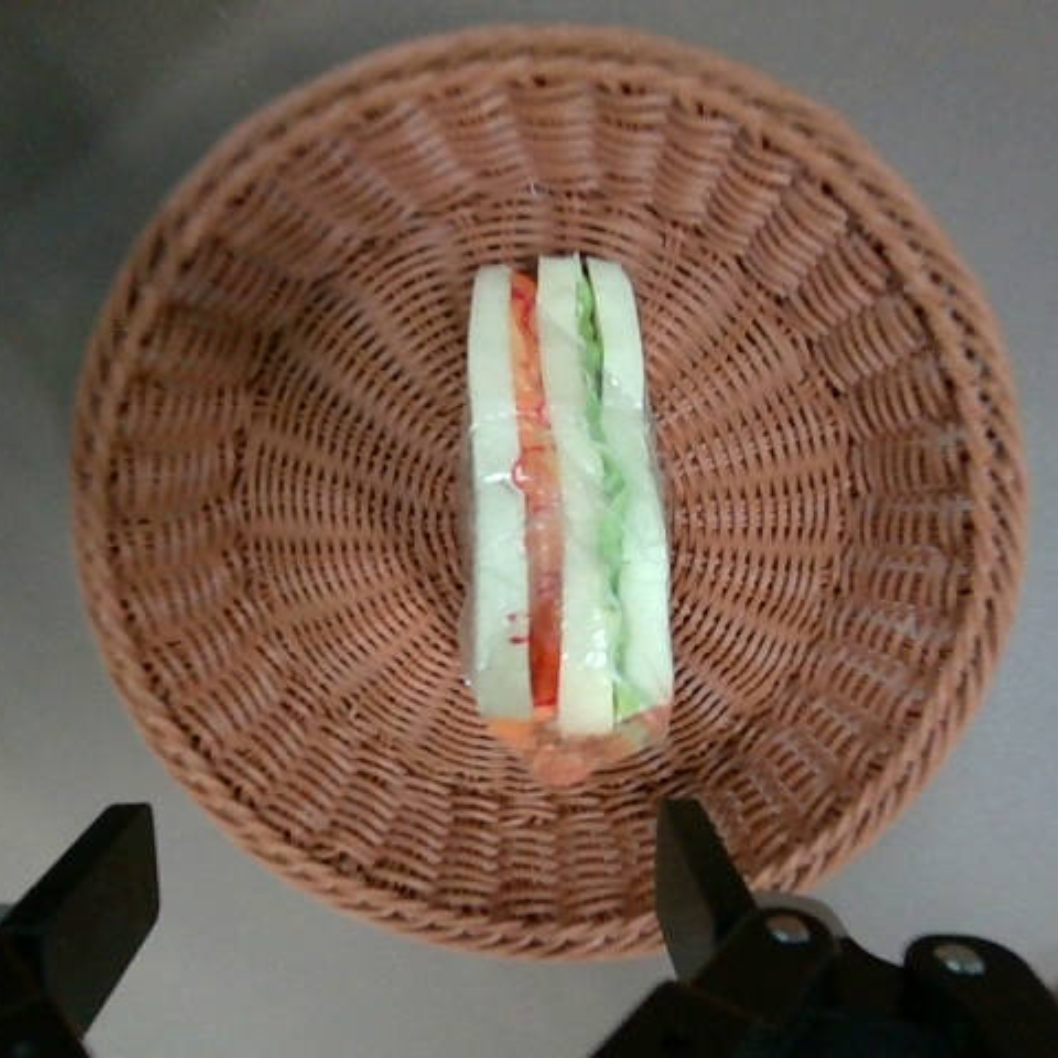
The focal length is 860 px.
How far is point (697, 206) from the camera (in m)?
0.267
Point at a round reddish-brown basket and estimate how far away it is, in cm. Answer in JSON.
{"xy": [267, 430], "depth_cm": 30.3}
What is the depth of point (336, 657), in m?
0.324
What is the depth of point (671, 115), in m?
0.240
